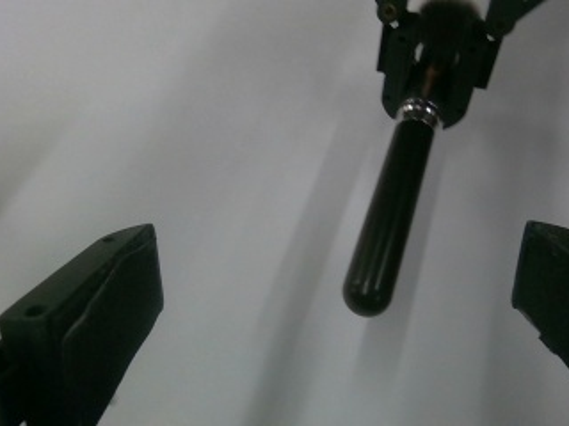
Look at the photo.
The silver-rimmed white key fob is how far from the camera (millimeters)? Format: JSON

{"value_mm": null}

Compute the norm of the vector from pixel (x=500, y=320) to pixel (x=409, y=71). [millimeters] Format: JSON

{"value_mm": 117}

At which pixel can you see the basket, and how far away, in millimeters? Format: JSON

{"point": null, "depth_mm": null}

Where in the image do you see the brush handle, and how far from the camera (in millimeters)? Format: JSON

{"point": [388, 220], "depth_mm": 135}

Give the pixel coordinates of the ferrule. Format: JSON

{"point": [418, 110]}

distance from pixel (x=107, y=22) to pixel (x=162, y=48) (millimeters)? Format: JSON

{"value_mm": 55}

